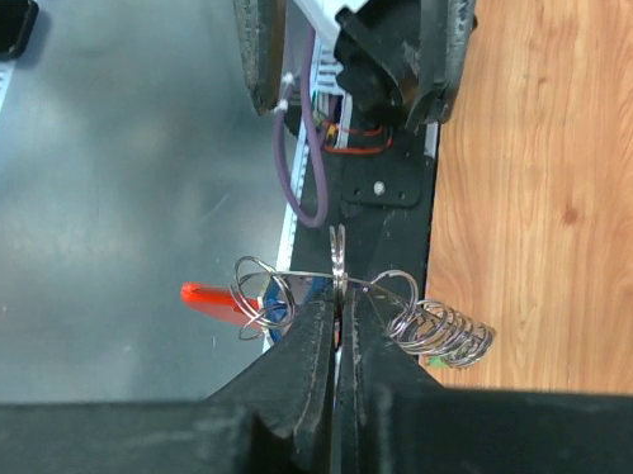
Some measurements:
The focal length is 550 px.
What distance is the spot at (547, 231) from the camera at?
453 mm.
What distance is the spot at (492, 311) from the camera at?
444 mm.
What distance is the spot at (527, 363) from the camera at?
428 mm.
